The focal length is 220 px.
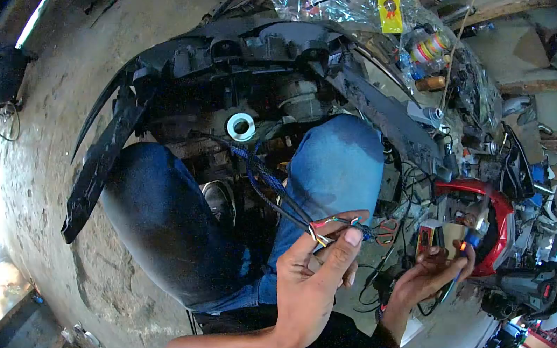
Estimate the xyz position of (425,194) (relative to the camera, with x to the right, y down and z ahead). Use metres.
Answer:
(0.584, 0.074, 0.705)

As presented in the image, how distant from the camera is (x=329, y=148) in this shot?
0.225 metres

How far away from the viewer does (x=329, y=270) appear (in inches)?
6.67

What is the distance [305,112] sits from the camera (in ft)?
0.751

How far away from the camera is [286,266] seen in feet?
0.625

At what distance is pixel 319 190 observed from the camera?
241 millimetres

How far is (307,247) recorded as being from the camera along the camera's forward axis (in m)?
0.199

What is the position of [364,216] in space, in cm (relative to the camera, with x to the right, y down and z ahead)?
(8.0, 3.9, 18.8)

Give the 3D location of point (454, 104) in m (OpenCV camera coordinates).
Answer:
(0.823, -0.349, 0.722)

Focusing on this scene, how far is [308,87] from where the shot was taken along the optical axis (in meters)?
0.205

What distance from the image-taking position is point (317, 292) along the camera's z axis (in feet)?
0.540

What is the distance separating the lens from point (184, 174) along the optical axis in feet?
0.871
